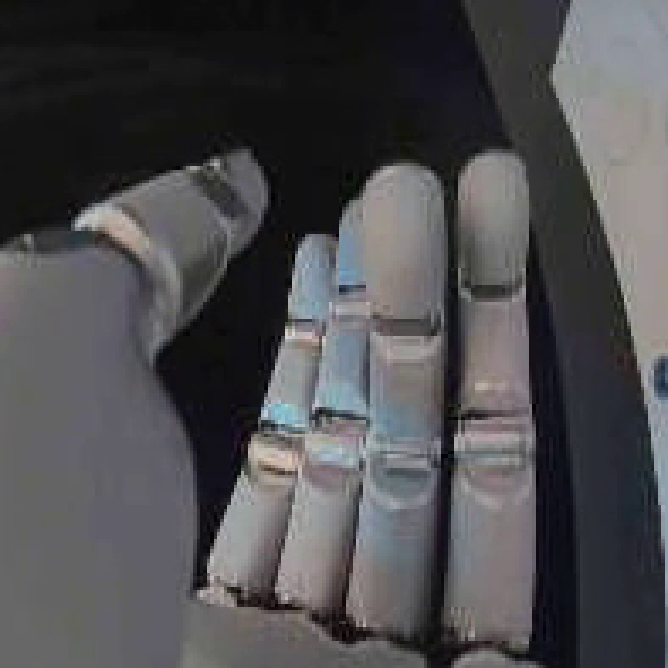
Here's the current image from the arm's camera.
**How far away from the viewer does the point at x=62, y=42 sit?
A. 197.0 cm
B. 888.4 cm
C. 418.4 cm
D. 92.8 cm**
D.

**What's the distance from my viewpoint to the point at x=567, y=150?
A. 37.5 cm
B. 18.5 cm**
A.

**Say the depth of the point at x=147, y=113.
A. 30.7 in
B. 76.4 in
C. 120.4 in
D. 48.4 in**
A.

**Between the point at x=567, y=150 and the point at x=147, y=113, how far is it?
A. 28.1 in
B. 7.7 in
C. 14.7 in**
A.

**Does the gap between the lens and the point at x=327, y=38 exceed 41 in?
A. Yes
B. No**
B.

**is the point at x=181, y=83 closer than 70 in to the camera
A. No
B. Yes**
B.

